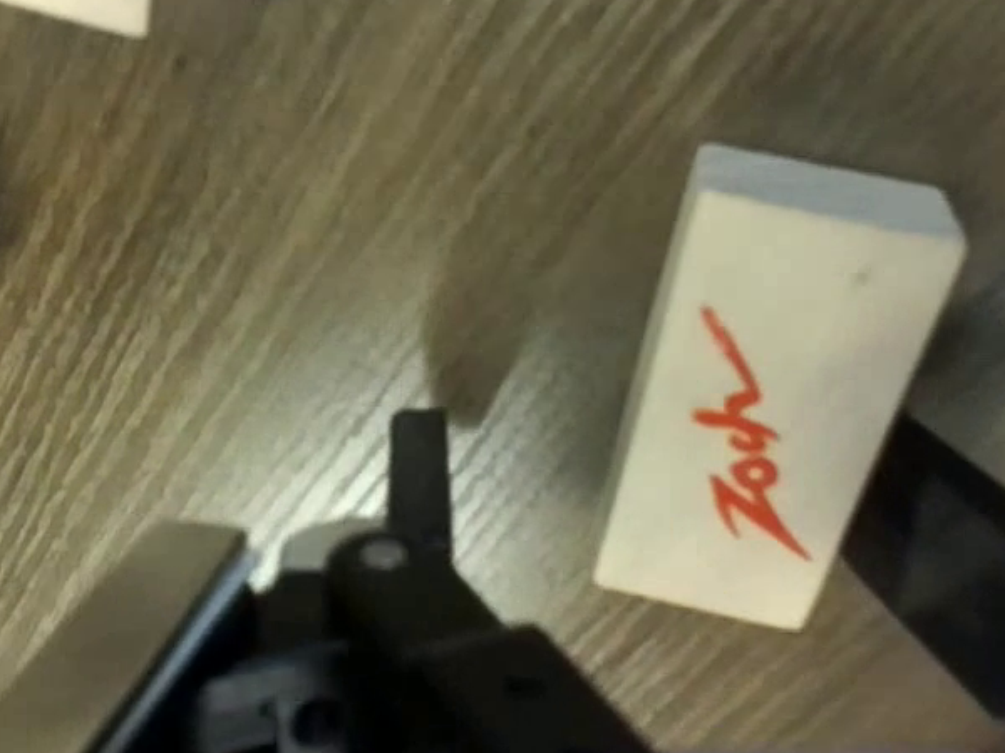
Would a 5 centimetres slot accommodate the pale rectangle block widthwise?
yep
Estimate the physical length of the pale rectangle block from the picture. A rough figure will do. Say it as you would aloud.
six centimetres
